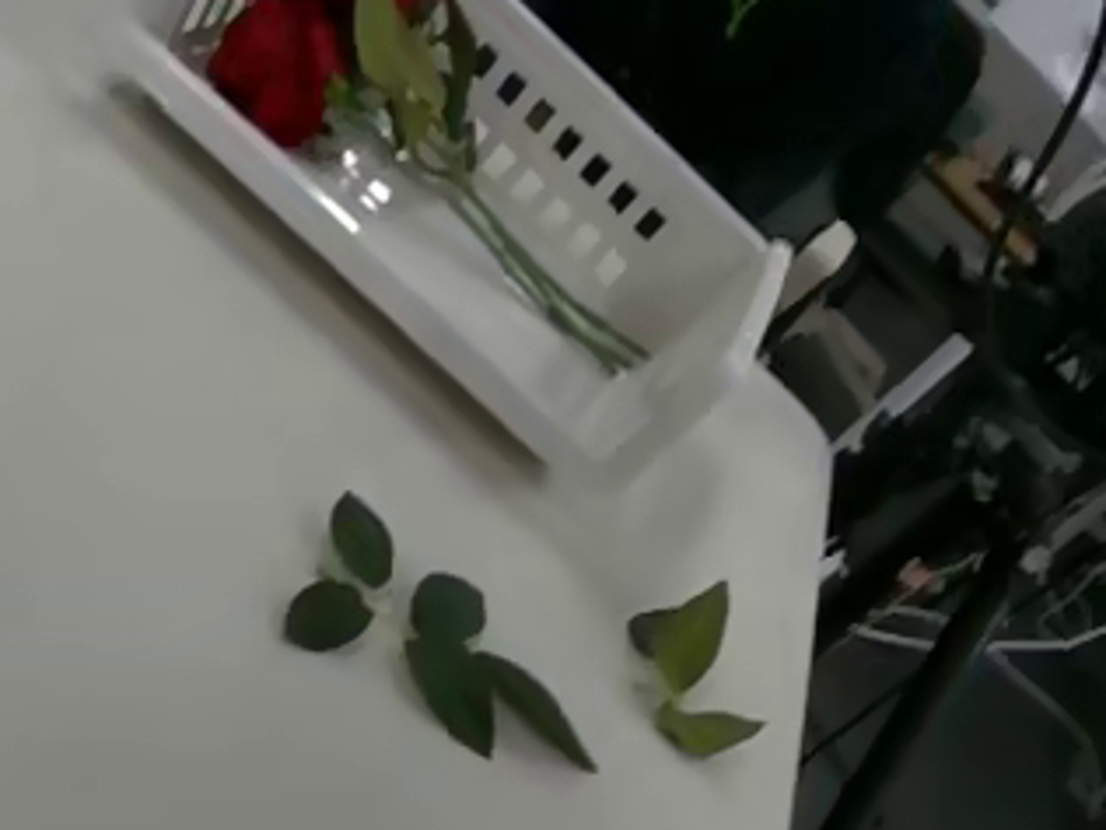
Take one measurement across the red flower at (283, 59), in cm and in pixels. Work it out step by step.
True size ≈ 6.1 cm
Edge pixels: (239, 15), (323, 99)
Apparent size = √((323 − 239)² + (99 − 15)²) = 119 px
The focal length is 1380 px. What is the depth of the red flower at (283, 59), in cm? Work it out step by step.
Depth = focal length × true size ÷ apparent size = 1380 × 6.1 ÷ 119 = 70.7 cm
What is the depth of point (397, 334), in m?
0.739
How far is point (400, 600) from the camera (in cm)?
59.1
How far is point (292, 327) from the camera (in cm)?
67.2
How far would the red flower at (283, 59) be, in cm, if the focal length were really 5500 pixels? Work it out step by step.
Depth = focal length × true size ÷ apparent size = 5500 × 6.1 ÷ 119 = 281.9 cm
